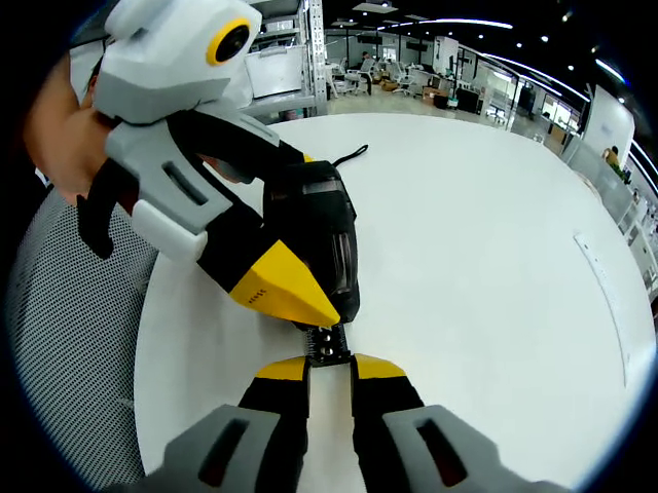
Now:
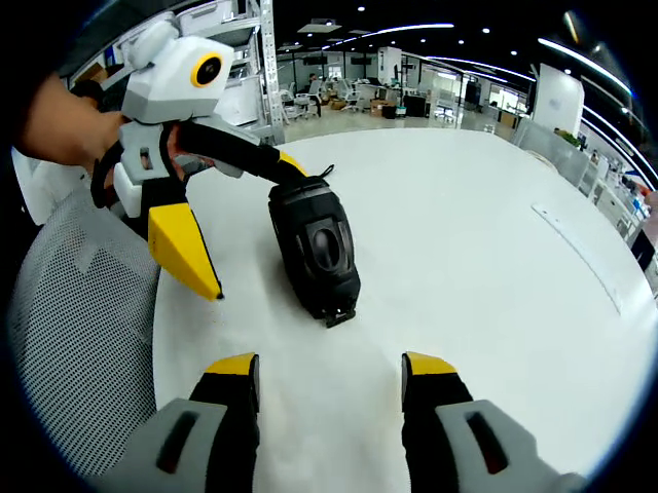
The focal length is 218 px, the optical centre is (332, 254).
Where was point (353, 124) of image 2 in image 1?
[403, 108]
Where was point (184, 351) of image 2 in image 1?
[171, 327]
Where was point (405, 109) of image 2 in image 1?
[457, 102]
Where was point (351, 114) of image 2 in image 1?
[401, 97]
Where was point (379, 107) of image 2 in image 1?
[431, 95]
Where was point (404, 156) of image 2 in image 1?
[448, 150]
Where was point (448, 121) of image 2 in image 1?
[499, 122]
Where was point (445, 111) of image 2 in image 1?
[497, 111]
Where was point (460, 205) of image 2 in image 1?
[499, 219]
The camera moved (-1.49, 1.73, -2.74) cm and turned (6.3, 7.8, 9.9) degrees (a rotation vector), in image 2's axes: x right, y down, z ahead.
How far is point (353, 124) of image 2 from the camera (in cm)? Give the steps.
In image 1: (403, 108)
Lens distortion: too large to triangulate
Depth ≈ 316.1 cm
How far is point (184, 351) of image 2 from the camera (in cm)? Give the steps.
In image 1: (171, 327)
Lens distortion: too large to triangulate
Depth ≈ 14.0 cm
